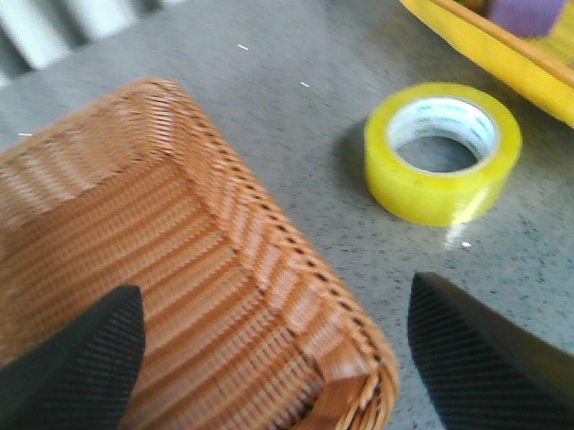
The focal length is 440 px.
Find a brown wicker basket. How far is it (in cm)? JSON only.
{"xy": [130, 193], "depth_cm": 39.6}
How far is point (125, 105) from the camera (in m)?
0.394
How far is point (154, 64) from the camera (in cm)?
51.8
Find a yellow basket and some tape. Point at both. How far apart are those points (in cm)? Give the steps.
Yellow basket: pixel (536, 66), depth ≈ 36.4 cm
Tape: pixel (457, 112), depth ≈ 36.3 cm
Difference in the image plane ≈ 7.5 cm
Depth difference = 36.4 - 36.3 = 0.1 cm
Straight-line distance = √(difference in the image plane² + depth difference²) = √(7.5² + 0.1²) = 7.5 cm
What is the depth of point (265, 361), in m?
0.298
